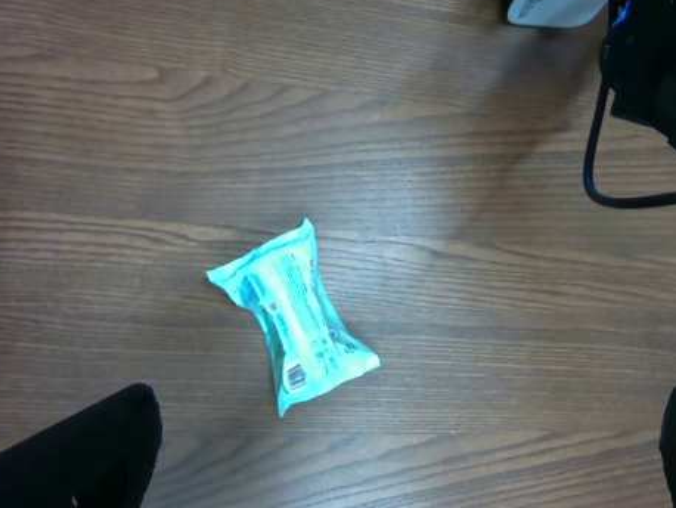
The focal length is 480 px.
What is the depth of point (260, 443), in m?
0.37
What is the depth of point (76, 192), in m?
0.36
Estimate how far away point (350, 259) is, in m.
0.40
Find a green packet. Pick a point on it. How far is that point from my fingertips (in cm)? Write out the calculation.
Where the fingertips would meet: at (398, 413), depth ≈ 9.5 cm
Green packet: at (272, 281), depth ≈ 35.0 cm
Ahead = object depth − fingertip depth = 35.0 − 9.5 = 25.5 cm
Right of the fingertips ≈ -9.4 cm
Down from the fingertips ≈ -0.6 cm
Straight-line distance = √(ahead² + right² + down²) = √(25.5² + (-9.4)² + (-0.6)²) = 27.2 cm
